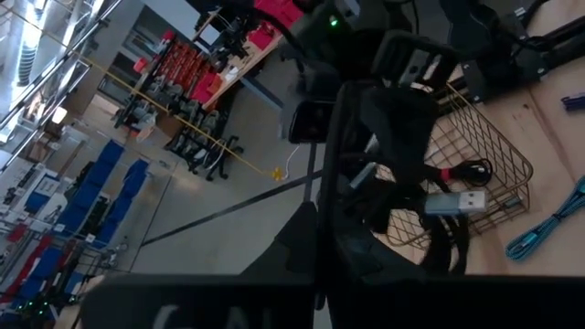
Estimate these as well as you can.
depth from camera for the point at <114, 234>
(A) 22 feet (B) 15 feet
-> B
Of the point at <248, 210> and the point at <150, 33>, which one is farther from the camera?
(A) the point at <248, 210> (B) the point at <150, 33>
-> B
The point at <104, 228> and the point at <344, 191>: which is further from the camera?
(A) the point at <104, 228> (B) the point at <344, 191>
-> A
need distance the point at <104, 228> to the point at <150, 33>
(A) 17 feet (B) 11 feet
-> B
Could you estimate how much farther the point at <149, 190> is from the camera than the point at <436, 68>?
(A) 34 feet (B) 16 feet (C) 23 feet
-> B
